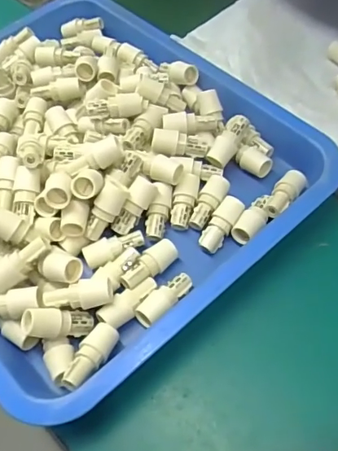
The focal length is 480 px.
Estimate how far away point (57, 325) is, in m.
0.355
